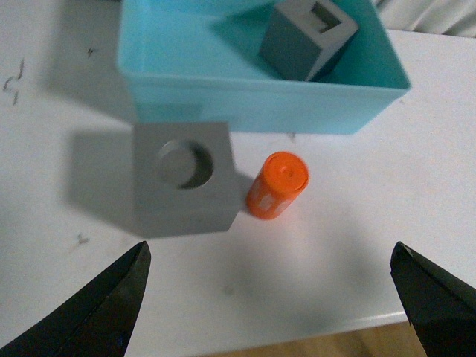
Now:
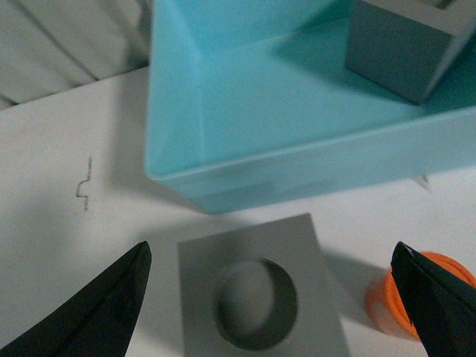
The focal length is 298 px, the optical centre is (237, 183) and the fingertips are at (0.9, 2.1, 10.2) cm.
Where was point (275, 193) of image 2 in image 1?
[200, 118]
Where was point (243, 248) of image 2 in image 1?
[182, 133]
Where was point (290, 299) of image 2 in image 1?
[207, 167]
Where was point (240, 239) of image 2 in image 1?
[181, 128]
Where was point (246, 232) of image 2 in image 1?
[186, 124]
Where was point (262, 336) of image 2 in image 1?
[188, 185]
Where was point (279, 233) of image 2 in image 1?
[207, 129]
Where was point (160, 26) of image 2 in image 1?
out of view
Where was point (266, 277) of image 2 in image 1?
[192, 157]
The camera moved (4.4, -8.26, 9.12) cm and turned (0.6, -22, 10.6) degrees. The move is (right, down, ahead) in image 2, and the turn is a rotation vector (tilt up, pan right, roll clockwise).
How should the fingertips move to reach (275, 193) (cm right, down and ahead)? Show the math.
Match in image 1: (200, 118)
Lens distortion: small
Corrected for the turn = (200, 118) rotated by (-0.6, 22, -10.6) degrees = (304, 117)
Shift in y = 117 - 193 = -76 px
Pixels from centre = 117 - 183 = -66 px
Depth = (focal length * move down - pixels from centre * move ahead) / shift = (298 * (-8.26) - (-66) * 9.12) / (-76) = (-2461.48 - (-601.92)) / (-76) = -1859.56 / (-76) = 24.5 cm
Right of the camera = (x - centre x) * depth / focal length = (275 - 237) * 24.5 / 298 = 3.1 cm
Down from the camera = (y - centre y) * depth / focal length = (193 - 183) * 24.5 / 298 = 0.8 cm
Offset = (right, down, depth) - fingertips = (3.1, 0.8, 24.5) - (0.9, 2.1, 10.2) = (2.2, -1.3, 14.3) cm
Between the fingers? no
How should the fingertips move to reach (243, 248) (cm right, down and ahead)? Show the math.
Match in image 1: (182, 133)
Lens distortion: small
Corrected for the turn = (182, 133) rotated by (-0.6, 22, -10.6) degrees = (289, 137)
Shift in y = 137 - 248 = -111 px
Pixels from centre = 137 - 183 = -46 px
Depth = (focal length * move down - pixels from centre * move ahead) / shift = (298 * (-8.26) - (-46) * 9.12) / (-111) = (-2461.48 - (-419.52)) / (-111) = -2041.96 / (-111) = 18.4 cm
Right of the camera = (x - centre x) * depth / focal length = (243 - 237) * 18.4 / 298 = 0.4 cm
Down from the camera = (y - centre y) * depth / focal length = (248 - 183) * 18.4 / 298 = 4.0 cm
Offset = (right, down, depth) - fingertips = (0.4, 4.0, 18.4) - (0.9, 2.1, 10.2) = (-0.5, 1.9, 8.2) cm
Between the fingers? no
